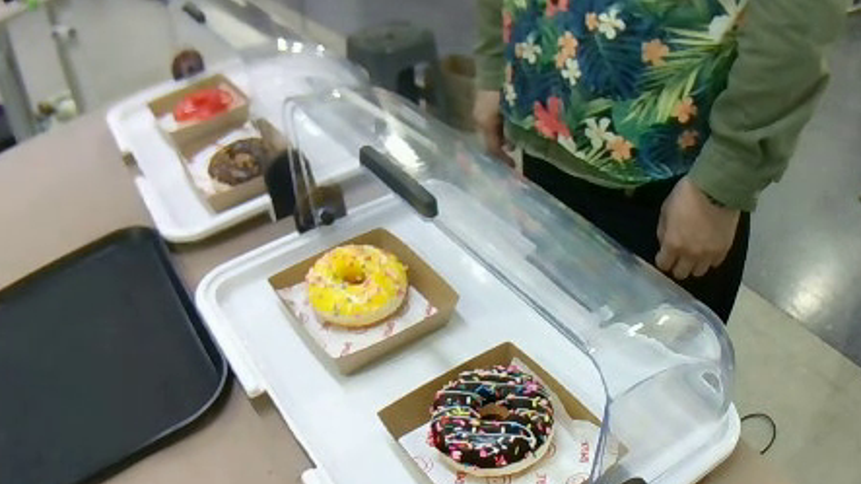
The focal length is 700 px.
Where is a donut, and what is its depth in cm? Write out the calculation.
Pixel: (490, 428)
Edges: (430, 420), (552, 420)
Apparent size = 552 - 430 = 122 px
Real size ≈ 9.0 cm
Depth = focal length × real size / apparent size = 700 × 9.0 / 122 = 51.6 cm
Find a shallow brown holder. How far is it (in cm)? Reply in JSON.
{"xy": [434, 288], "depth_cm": 63.3}
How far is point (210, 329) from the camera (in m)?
0.601
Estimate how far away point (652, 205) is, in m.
0.856
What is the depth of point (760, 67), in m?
0.594
